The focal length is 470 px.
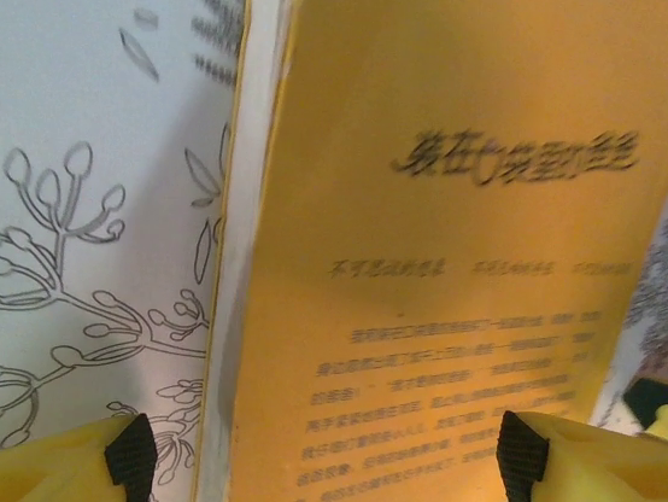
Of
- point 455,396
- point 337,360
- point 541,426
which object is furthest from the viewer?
point 455,396

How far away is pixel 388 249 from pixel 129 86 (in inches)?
2.31

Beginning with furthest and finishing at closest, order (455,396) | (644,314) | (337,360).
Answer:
(644,314)
(455,396)
(337,360)

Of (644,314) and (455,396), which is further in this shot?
(644,314)

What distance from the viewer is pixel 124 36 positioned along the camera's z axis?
0.080 m

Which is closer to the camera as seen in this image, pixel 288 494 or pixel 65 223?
pixel 65 223

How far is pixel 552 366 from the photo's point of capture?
0.480ft

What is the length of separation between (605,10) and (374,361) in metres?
0.100

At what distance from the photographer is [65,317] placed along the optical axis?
0.087m

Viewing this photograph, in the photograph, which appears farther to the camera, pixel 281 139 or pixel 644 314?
pixel 644 314

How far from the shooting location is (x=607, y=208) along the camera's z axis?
13.7 centimetres

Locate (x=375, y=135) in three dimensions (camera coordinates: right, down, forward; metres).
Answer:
(0.008, -0.022, 0.091)

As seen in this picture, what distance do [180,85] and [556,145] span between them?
0.089m

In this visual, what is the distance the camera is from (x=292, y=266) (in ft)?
0.294

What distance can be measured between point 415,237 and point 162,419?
0.228 ft

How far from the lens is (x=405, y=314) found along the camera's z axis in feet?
0.355

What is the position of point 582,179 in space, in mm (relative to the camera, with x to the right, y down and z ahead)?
(67, -19, 128)

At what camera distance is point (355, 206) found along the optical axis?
9.3 cm

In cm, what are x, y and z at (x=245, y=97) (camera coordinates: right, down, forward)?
(-1.7, -3.0, 9.1)

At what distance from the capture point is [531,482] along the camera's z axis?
0.266 ft

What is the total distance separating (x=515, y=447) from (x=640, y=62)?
0.106m

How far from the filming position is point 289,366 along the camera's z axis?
9.6 cm
